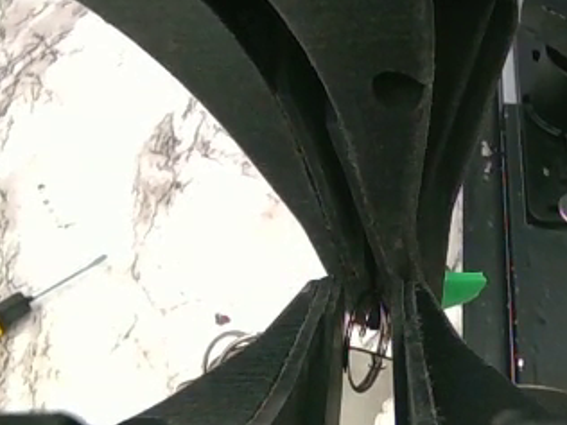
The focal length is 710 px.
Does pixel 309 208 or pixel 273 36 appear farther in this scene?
pixel 309 208

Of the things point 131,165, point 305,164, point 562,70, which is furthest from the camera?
point 131,165

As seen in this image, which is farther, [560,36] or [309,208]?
[560,36]

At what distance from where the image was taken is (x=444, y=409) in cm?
7.8

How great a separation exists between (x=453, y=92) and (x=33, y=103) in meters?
0.446

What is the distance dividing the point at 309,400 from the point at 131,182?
404mm

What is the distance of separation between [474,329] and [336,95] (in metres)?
0.326

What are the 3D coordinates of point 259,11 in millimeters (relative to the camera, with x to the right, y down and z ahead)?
(-3, -29, 103)

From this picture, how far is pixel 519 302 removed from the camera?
1.349 ft

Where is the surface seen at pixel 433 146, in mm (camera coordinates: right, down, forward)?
(30, -13, 139)

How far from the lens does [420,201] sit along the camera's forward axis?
0.143 meters

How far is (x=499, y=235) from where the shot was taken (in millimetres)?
441

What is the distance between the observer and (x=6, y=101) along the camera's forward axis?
1.740ft

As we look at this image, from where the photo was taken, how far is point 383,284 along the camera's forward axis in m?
0.153

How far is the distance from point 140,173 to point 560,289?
11.08 inches

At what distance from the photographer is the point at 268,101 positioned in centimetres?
11.5

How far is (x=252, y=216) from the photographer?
459 millimetres

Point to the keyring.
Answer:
[365,386]
